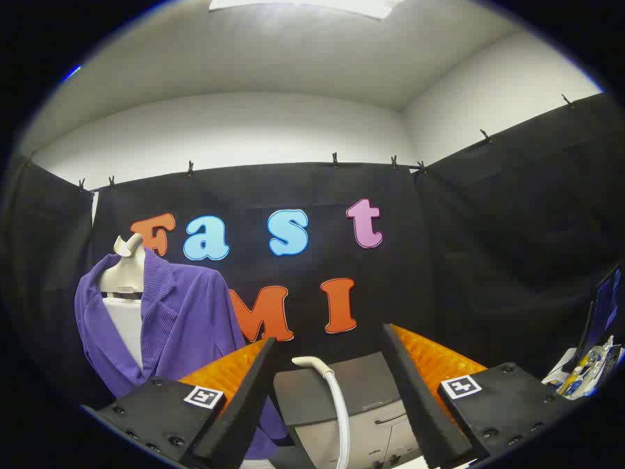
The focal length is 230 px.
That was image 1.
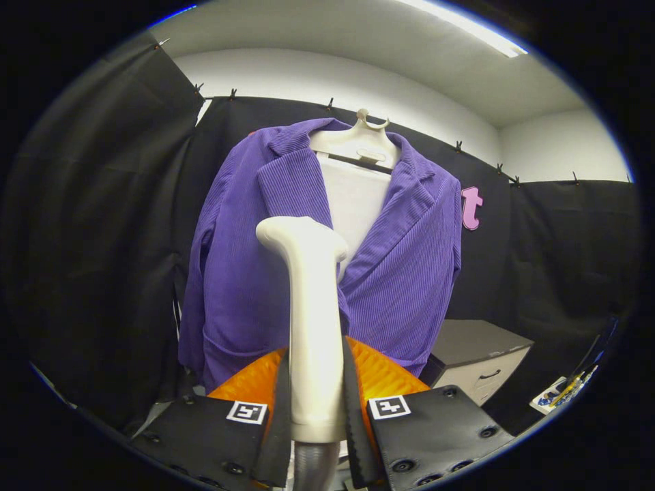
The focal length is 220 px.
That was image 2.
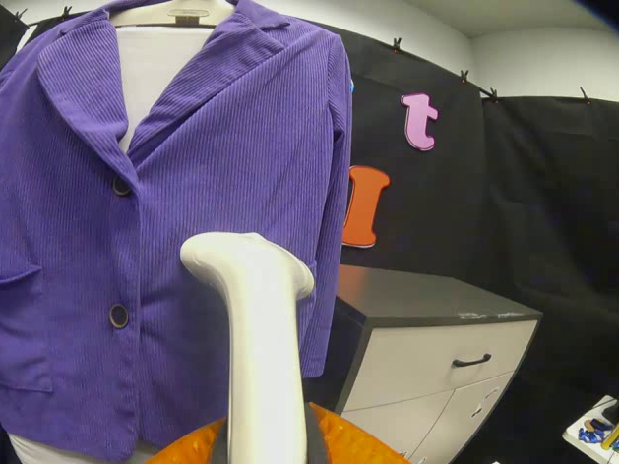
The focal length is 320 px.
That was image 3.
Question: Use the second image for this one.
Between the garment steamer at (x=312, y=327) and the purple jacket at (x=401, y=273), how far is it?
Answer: Estimated: 22.8 centimetres.

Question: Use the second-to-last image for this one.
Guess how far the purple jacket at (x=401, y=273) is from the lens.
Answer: Somewhere near 31.0 centimetres.

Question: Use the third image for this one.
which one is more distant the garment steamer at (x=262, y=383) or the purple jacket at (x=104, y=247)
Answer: That would be the purple jacket.

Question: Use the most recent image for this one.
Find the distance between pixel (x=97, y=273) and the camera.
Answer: Looks like 23.4 centimetres.

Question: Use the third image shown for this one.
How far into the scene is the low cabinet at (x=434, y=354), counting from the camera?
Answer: Its depth is about 44.8 centimetres.

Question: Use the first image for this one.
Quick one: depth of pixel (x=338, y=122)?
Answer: It's 203.4 centimetres away.

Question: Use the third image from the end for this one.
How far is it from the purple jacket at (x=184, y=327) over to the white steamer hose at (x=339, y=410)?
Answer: Around 40.0 centimetres.

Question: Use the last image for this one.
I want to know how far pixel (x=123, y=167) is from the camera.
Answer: It's roughly 23.0 centimetres from the lens.

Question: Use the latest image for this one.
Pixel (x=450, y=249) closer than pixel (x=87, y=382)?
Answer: No.

